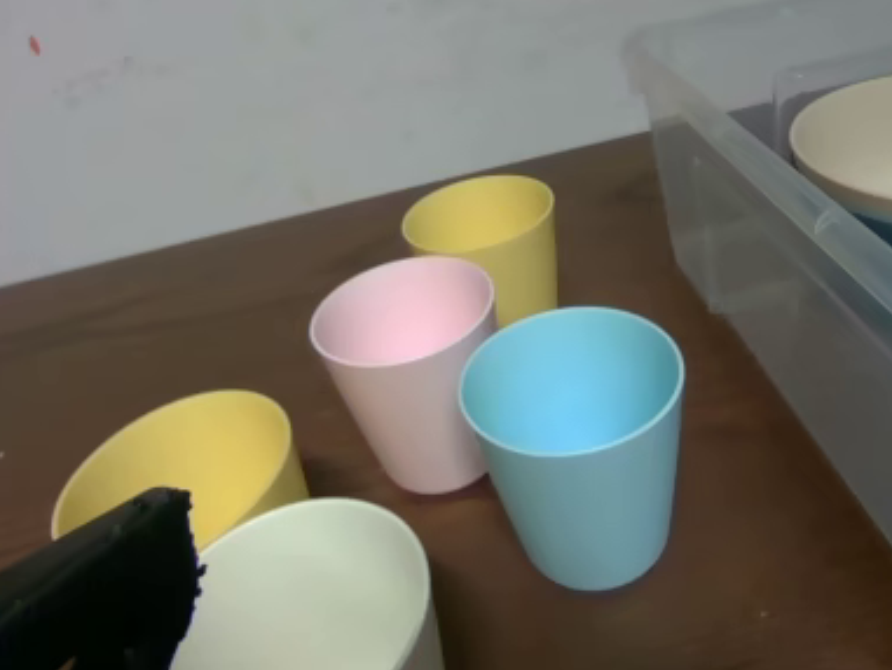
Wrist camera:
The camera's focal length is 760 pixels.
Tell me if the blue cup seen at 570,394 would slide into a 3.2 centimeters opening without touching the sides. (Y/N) N
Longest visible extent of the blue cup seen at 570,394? Around 9.9 centimeters
